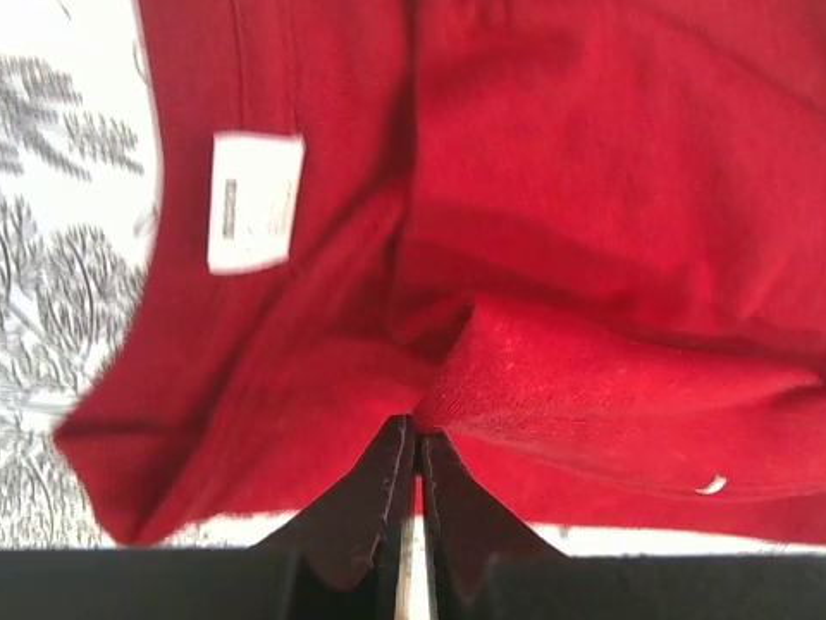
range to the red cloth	164 mm
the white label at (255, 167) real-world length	27 mm
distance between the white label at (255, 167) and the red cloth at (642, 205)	92 mm
